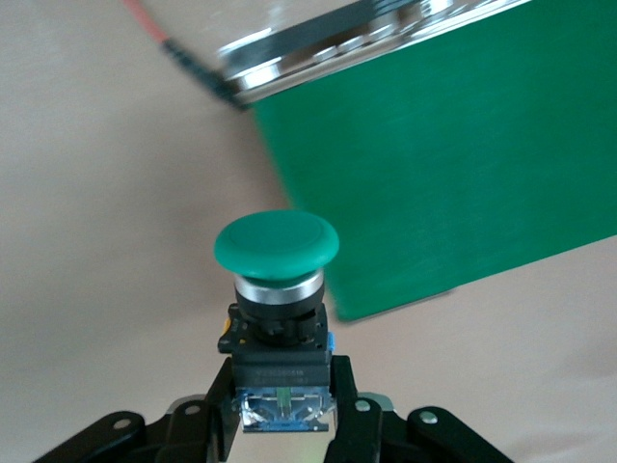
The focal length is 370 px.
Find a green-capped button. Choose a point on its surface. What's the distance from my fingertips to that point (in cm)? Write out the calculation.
Where the fingertips would meet: pixel (288, 377), depth: about 16.4 cm
Green-capped button: pixel (271, 245), depth: about 11.2 cm
Forward = object depth - fingertip depth = 11.2 - 16.4 = -5.2 cm
Right of the fingertips: about -0.2 cm
Down from the fingertips: about -5.9 cm
Straight-line distance = sqrt(forward^2 + right^2 + down^2) = sqrt((-5.2)^2 + (-0.2)^2 + (-5.9)^2) = 7.9 cm
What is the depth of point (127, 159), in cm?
25.5
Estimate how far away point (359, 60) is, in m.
0.178
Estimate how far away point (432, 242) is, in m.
0.224
